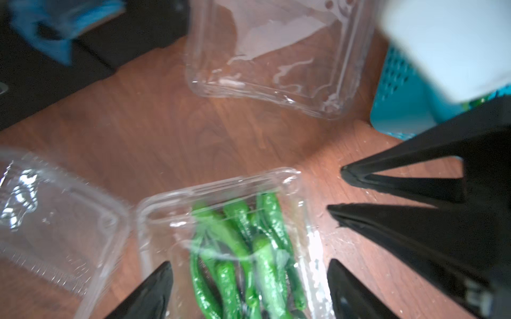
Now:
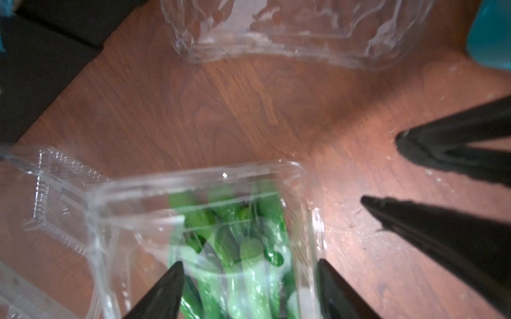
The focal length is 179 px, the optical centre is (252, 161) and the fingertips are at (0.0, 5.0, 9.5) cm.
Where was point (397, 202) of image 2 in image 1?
[346, 204]
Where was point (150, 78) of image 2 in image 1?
[161, 102]
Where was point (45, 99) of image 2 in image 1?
[40, 105]
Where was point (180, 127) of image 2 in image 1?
[183, 145]
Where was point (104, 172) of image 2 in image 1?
[93, 180]
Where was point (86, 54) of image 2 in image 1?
[101, 73]
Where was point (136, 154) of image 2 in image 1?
[135, 165]
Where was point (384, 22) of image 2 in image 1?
[332, 93]
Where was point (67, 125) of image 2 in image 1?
[56, 132]
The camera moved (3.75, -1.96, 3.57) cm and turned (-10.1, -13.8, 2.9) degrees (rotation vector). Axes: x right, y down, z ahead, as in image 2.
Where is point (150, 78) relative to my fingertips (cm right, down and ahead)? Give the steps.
In image 1: (161, 102)
Lens distortion: small
With the camera's turn undone = (161, 102) rotated by (10.1, 13.8, -2.9) degrees = (202, 75)
Shift in x = 202 - 150 = 52 px
Pixels from centre = 202 - 252 = -50 px
Depth = (focal length * move right - pixels from centre * move ahead) / shift = (179 * 3.75 - (-50) * 3.57) / 52 = (671.25 - (-178.5)) / 52 = 849.75 / 52 = 16.3 cm
Right of the camera ≈ -9.3 cm
Down from the camera ≈ -7.1 cm
Offset = (right, down, depth) - fingertips = (-9.3, -7.1, 16.3) - (0.0, 5.0, 9.5) = (-9.3, -12.1, 6.8) cm
Would the fingertips close on that exact spot? no
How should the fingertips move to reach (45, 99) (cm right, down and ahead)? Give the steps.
In image 1: (40, 105)
Lens distortion: small
With the camera's turn undone = (40, 105) rotated by (10.1, 13.8, -2.9) degrees = (111, 93)
Shift in x = 111 - 45 = 66 px
Pixels from centre = 111 - 252 = -141 px
Depth = (focal length * move right - pixels from centre * move ahead) / shift = (179 * 3.75 - (-141) * 3.57) / 66 = (671.25 - (-503.37)) / 66 = 1174.62 / 66 = 17.8 cm
Right of the camera ≈ -20.7 cm
Down from the camera ≈ -5.8 cm
Offset = (right, down, depth) - fingertips = (-20.7, -5.8, 17.8) - (0.0, 5.0, 9.5) = (-20.7, -10.8, 8.3) cm
Would the fingertips close on that exact spot? no
